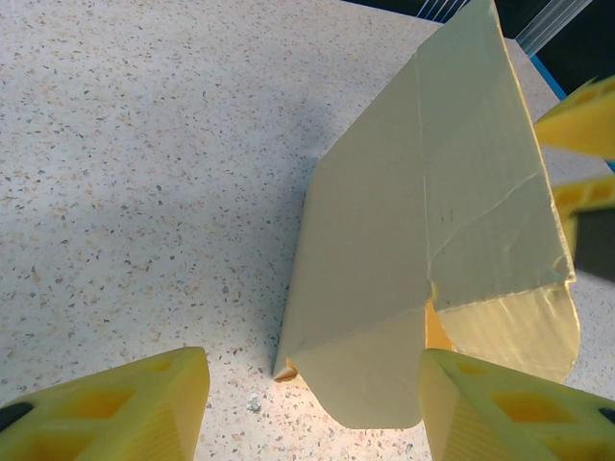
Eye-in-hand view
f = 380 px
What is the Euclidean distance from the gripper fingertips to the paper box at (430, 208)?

7.8 cm

